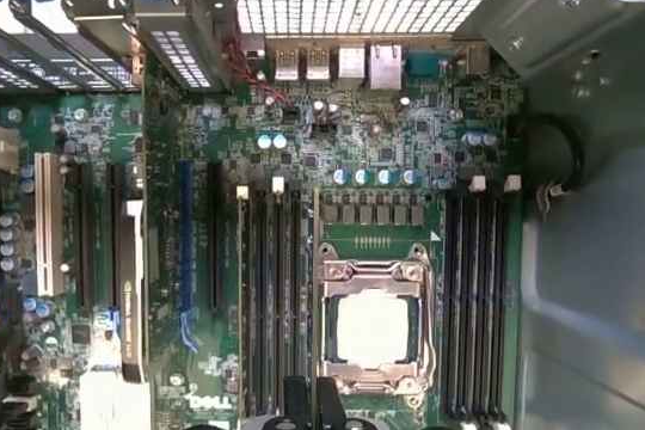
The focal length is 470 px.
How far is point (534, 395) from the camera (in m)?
0.272
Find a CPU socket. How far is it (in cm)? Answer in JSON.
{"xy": [376, 303], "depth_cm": 28.3}
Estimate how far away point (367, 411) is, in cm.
29.2
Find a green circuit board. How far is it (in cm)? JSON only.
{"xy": [161, 134], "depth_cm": 23.9}
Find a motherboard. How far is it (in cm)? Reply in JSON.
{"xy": [207, 247], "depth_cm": 29.1}
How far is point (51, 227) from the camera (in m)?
0.278
